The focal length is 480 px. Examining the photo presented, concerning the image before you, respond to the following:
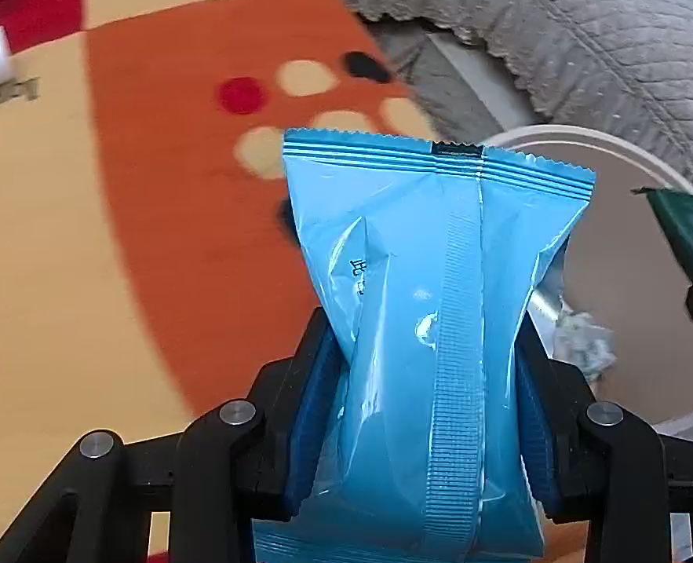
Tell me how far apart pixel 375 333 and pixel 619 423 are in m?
0.053

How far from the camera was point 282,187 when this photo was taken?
225mm

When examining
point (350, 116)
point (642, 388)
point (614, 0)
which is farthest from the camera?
point (614, 0)

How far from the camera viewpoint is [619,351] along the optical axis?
0.466 meters

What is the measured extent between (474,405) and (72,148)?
24.6cm

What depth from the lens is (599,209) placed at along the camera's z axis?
1.347 feet

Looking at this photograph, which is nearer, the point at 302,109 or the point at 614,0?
the point at 302,109

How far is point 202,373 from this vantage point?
182mm

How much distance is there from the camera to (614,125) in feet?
2.246

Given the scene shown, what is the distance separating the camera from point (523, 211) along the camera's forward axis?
11.3cm

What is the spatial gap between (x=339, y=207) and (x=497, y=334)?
0.048 meters

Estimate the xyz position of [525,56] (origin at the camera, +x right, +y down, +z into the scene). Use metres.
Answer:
(0.366, -0.463, 0.876)

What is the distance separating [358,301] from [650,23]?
2.562ft

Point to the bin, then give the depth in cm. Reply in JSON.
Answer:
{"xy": [591, 154], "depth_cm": 37.0}

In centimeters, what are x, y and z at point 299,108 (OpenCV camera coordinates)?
(-2.7, -9.3, 25.1)

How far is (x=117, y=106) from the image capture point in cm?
24.7

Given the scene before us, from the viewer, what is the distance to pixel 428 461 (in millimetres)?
90

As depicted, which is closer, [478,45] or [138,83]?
[138,83]
